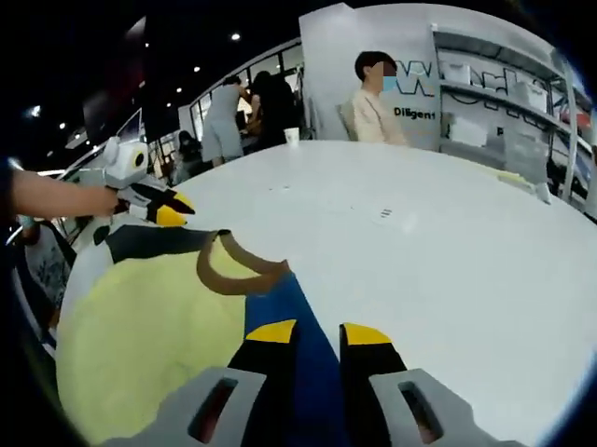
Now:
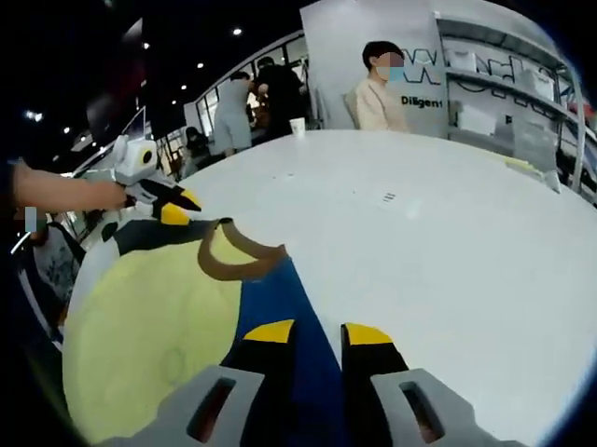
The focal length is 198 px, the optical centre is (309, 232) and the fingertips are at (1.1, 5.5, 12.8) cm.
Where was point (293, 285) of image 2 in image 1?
[297, 300]
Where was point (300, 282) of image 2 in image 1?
[304, 297]
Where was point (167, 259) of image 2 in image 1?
[164, 269]
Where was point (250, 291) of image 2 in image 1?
[254, 306]
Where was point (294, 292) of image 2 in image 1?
[298, 306]
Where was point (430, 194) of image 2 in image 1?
[425, 209]
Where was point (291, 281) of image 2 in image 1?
[295, 296]
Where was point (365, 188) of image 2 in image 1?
[362, 201]
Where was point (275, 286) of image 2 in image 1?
[279, 301]
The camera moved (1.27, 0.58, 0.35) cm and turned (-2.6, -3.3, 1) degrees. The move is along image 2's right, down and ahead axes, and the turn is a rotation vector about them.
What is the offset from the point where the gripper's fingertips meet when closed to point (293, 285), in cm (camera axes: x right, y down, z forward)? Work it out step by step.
In image 1: (297, 300)
Lens distortion: small
Corrected for the turn = (297, 300) rotated by (2.6, 3.3, -1) degrees = (310, 290)
Shift in x = 310 - 293 = 17 px
Pixels from centre = 310 - 309 = 1 px
Depth = (focal length * move right - pixels from centre * move ahead) / shift = (198 * 1.27 - 1 * 0.35) / 17 = (251.46 - 0.35) / 17 = 251.11 / 17 = 14.8 cm
Right of the camera = (x - centre x) * depth / focal length = (293 - 309) * 14.8 / 198 = -1.2 cm
Down from the camera = (y - centre y) * depth / focal length = (285 - 232) * 14.8 / 198 = 4.0 cm
From the fingertips = (right, down, depth) - fingertips = (-1.2, 4.0, 14.8) - (1.1, 5.5, 12.8) = (-2.3, -1.5, 2.0) cm
Between the fingers? no
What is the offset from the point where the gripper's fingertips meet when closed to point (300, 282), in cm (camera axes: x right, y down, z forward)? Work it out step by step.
In image 1: (304, 297)
Lens distortion: small
Corrected for the turn = (304, 297) rotated by (2.6, 3.3, -1) degrees = (316, 287)
Shift in x = 316 - 300 = 16 px
Pixels from centre = 316 - 309 = 7 px
Depth = (focal length * move right - pixels from centre * move ahead) / shift = (198 * 1.27 - 7 * 0.35) / 16 = (251.46 - 2.45) / 16 = 249.01 / 16 = 15.6 cm
Right of the camera = (x - centre x) * depth / focal length = (300 - 309) * 15.6 / 198 = -0.7 cm
Down from the camera = (y - centre y) * depth / focal length = (282 - 232) * 15.6 / 198 = 3.9 cm
From the fingertips = (right, down, depth) - fingertips = (-0.7, 3.9, 15.6) - (1.1, 5.5, 12.8) = (-1.8, -1.6, 2.8) cm
Between the fingers? no
